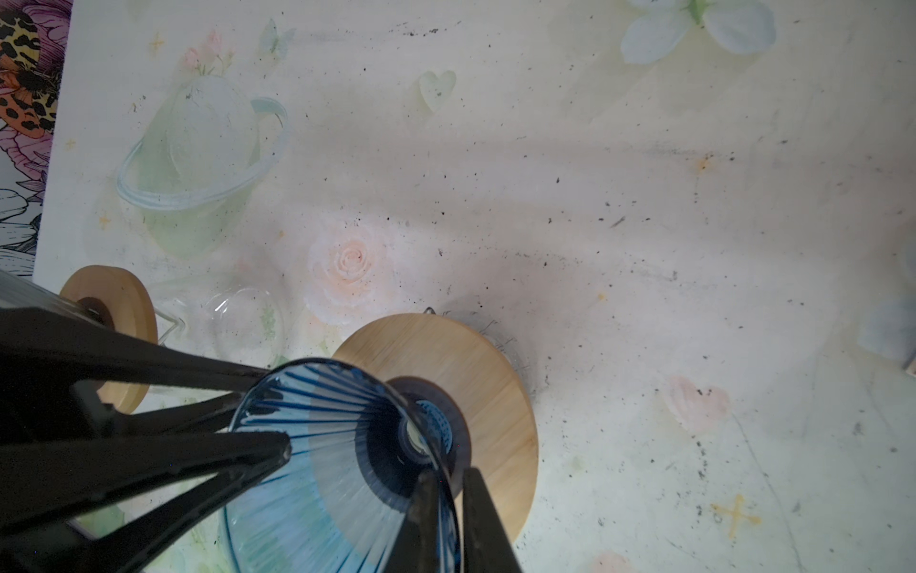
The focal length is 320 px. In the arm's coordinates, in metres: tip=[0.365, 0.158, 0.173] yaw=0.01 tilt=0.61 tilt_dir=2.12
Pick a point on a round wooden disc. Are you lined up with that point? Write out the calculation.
Round wooden disc: at (495, 377)
Where the gripper would land if lowered vertically: (486, 427)
Gap right in the image ≈ 0.004 m
Gap up in the image ≈ 0.020 m
Image right, in the arm's axes = (cos(yaw), sin(yaw)) = (cos(0.01), sin(0.01)) = (1.000, 0.010)
Image up, in the arm's axes = (-sin(yaw), cos(yaw)) = (-0.010, 1.000)
Move = gap right * image right + gap up * image up = 0.004 * (1.000, 0.010) + 0.020 * (-0.010, 1.000) = (0.004, 0.020) m
New position = tip + move = (0.365, 0.158) + (0.004, 0.020) = (0.369, 0.178) m
Distance to move = sqrt(0.004^2 + 0.020^2) = 0.02040 m
Lined up (within 0.02 m)? 0.02040 >= 0.02, so no
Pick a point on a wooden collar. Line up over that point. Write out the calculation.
Wooden collar: at (109, 307)
Where the gripper would land if lowered vertically: (486, 427)
Gap right in the image ≈ -0.248 m
Gap up in the image ≈ 0.054 m
Image right, in the arm's axes = (cos(yaw), sin(yaw)) = (cos(0.01), sin(0.01)) = (1.000, 0.010)
Image up, in the arm's axes = (-sin(yaw), cos(yaw)) = (-0.010, 1.000)
Move = gap right * image right + gap up * image up = -0.248 * (1.000, 0.010) + 0.054 * (-0.010, 1.000) = (-0.249, 0.052) m
New position = tip + move = (0.365, 0.158) + (-0.249, 0.052) = (0.116, 0.210) m
Distance to move = sqrt((-0.249)^2 + 0.052^2) = 0.254 m
Lined up to begin with (within 0.02 m)? 0.254 >= 0.02, so no
